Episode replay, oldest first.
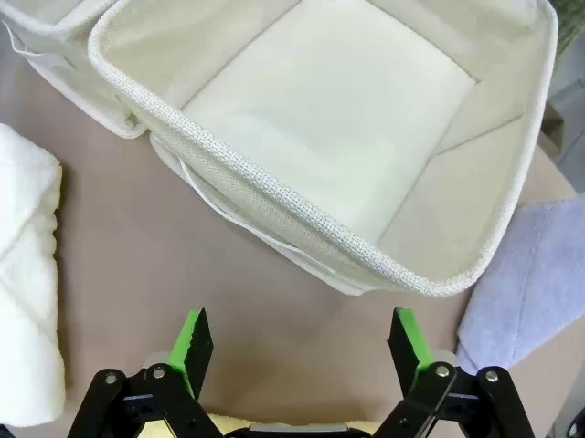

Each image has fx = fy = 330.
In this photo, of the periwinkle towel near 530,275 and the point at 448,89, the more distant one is the point at 448,89.
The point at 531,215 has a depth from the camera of 245 millimeters.
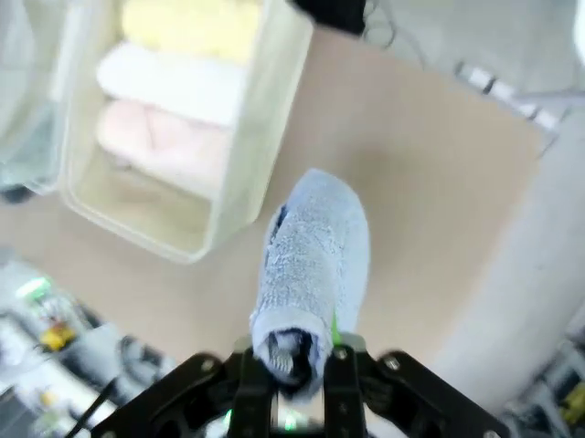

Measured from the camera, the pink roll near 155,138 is 341 millimeters away.
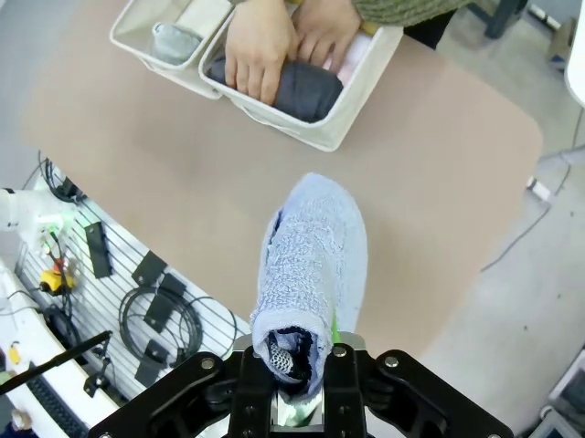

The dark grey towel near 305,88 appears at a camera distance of 428 millimeters.
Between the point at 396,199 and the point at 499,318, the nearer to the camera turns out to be the point at 396,199.
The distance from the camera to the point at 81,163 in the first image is 243 millimeters.
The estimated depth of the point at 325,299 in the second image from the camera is 115 millimeters.
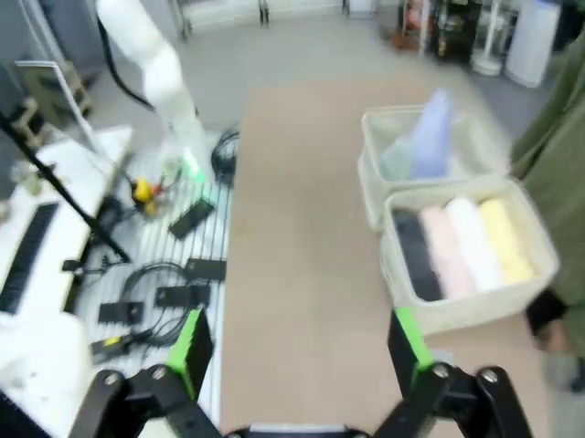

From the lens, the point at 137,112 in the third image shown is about 607 millimeters away.
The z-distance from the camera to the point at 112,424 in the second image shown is 70 millimeters.
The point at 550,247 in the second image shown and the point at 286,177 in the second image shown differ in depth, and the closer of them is the point at 286,177 in the second image shown.
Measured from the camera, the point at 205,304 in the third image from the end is 508 millimeters away.
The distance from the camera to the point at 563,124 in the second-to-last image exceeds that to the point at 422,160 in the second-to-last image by 710 millimeters.
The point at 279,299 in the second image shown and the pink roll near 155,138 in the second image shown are 303 millimeters apart.
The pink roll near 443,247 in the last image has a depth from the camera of 548 millimeters.
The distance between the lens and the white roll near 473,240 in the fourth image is 546 millimeters.
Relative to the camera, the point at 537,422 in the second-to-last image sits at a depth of 1266 millimeters.
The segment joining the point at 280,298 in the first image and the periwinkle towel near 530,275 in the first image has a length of 202 millimeters.
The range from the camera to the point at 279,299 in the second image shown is 108 millimeters.
